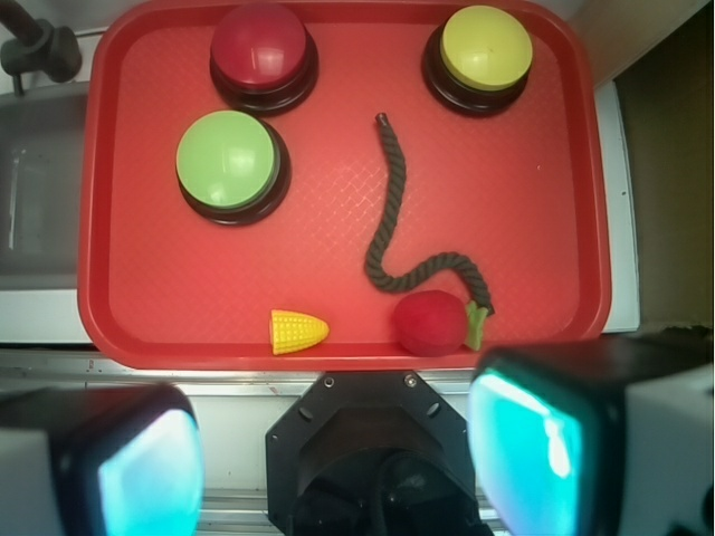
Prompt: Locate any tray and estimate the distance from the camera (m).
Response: [537, 222], 0.291m

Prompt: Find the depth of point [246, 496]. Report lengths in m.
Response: 0.276

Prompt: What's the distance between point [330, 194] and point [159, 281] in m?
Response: 0.150

